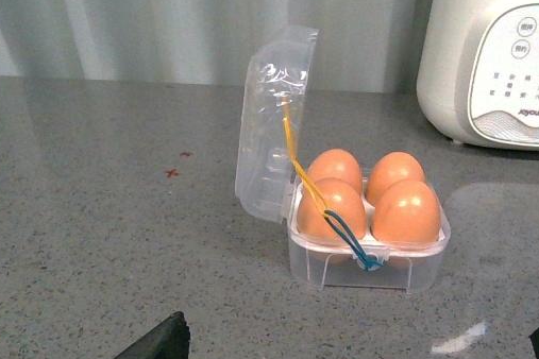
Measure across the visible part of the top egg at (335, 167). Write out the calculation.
True size: about 3.4 cm
Edges: (313, 161), (361, 174)
Apparent size = sqrt((361 - 313)^2 + (174 - 161)^2) = 50 px
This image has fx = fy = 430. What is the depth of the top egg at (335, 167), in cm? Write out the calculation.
Distance from the camera = focal length * true size / apparent size = 430 * 3.4 / 50 = 29.2 cm
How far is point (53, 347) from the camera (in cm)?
21.6
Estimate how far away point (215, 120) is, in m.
0.530
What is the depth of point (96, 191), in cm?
35.8
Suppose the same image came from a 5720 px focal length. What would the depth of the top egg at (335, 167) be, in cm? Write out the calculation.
Distance from the camera = focal length * true size / apparent size = 5720 * 3.4 / 50 = 389.0 cm
